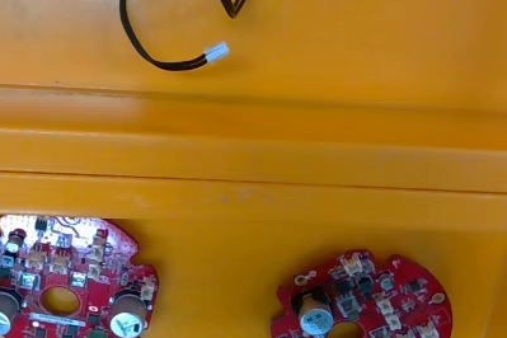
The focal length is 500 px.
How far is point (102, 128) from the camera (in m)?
0.167
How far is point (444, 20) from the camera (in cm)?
21.7
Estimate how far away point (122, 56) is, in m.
0.217
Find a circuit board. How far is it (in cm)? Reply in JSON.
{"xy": [399, 313], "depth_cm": 25.3}
